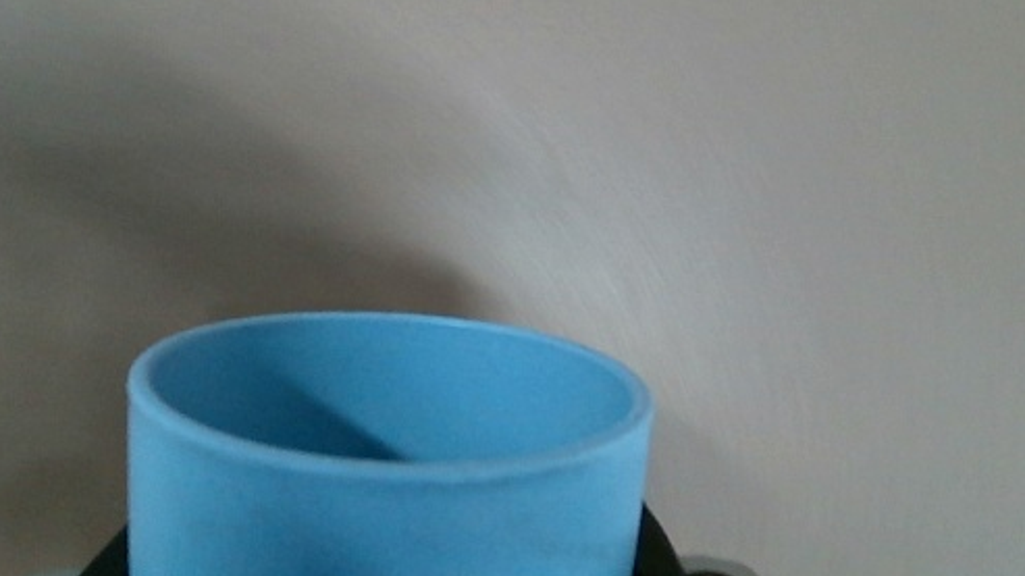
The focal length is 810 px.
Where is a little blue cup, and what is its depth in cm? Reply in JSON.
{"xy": [385, 506], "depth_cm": 8.7}
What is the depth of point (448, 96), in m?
0.180
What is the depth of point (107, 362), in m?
0.176
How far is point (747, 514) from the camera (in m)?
0.189
